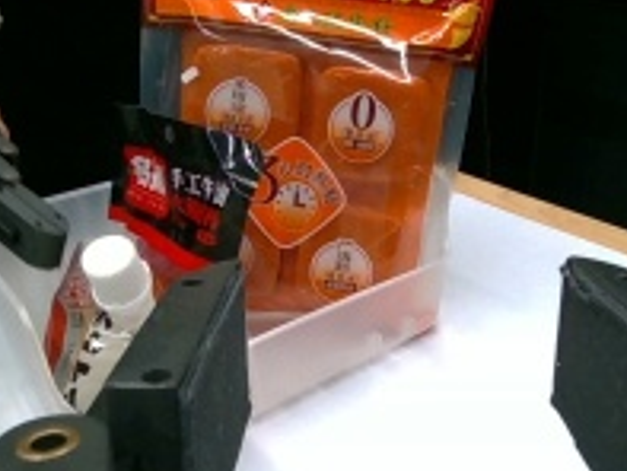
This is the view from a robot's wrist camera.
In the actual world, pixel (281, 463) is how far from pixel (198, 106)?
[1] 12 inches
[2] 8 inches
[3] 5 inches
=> 2
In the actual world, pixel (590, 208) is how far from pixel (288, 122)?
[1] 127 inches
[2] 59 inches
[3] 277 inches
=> 2
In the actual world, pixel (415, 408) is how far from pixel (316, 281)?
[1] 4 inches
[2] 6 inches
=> 1
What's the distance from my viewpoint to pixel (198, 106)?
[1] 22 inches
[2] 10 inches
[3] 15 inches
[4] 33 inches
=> 3
